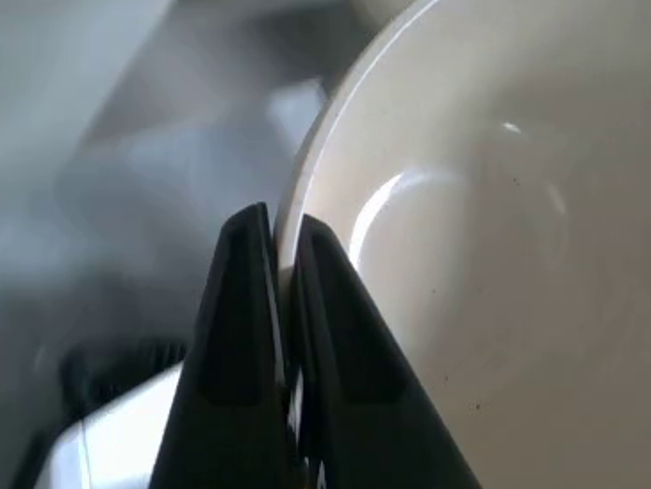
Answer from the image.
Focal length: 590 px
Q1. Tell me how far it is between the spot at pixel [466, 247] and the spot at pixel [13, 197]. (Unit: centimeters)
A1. 60 centimeters

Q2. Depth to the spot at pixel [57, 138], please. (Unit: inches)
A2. 26 inches

